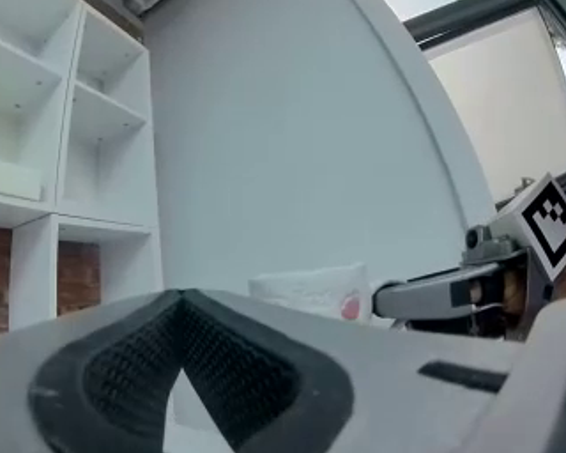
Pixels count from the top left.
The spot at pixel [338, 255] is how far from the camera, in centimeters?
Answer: 85.6
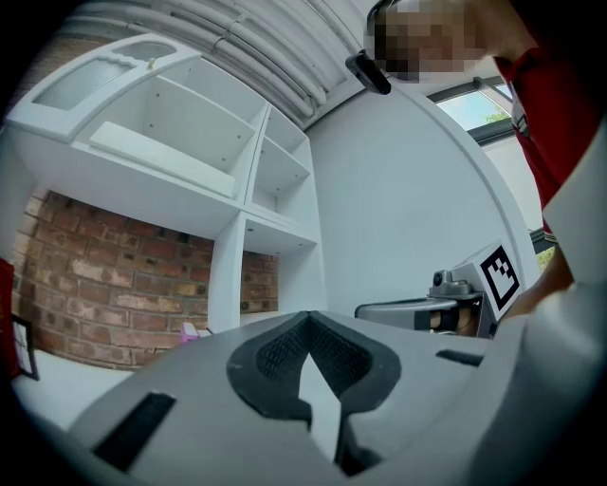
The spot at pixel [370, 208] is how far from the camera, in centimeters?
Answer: 74.9
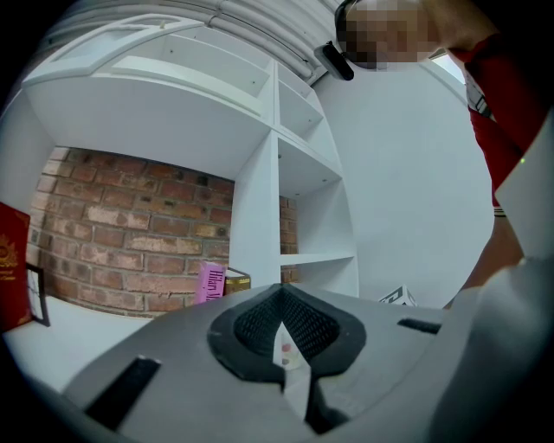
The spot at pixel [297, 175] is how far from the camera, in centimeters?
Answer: 38.0
